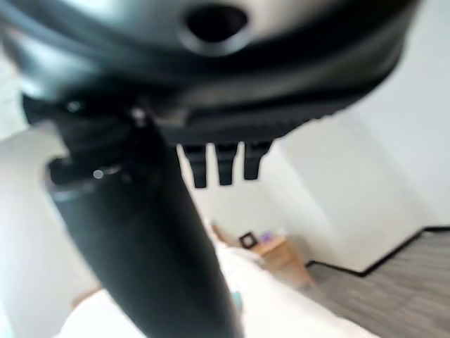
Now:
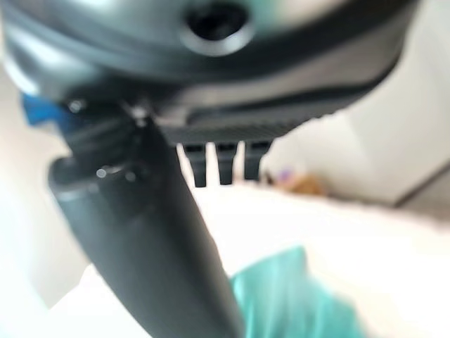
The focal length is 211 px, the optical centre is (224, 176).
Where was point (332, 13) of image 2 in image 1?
on the gripper
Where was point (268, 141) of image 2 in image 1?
on the gripper
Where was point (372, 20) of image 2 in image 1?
on the gripper
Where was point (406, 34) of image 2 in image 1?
on the gripper
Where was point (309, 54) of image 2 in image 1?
on the gripper
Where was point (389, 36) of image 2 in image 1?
on the gripper
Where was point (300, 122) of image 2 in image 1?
on the gripper
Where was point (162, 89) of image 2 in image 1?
on the gripper
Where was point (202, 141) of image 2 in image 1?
on the gripper
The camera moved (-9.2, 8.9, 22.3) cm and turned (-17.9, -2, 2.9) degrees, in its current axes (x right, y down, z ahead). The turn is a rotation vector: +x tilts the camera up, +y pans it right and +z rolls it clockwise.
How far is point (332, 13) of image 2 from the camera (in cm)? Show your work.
In image 1: it moves with the camera, so can't triangulate
Depth by eye ~ 4.4 cm
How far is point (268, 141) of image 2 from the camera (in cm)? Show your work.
In image 1: it moves with the camera, so can't triangulate
Depth by eye ~ 11.3 cm
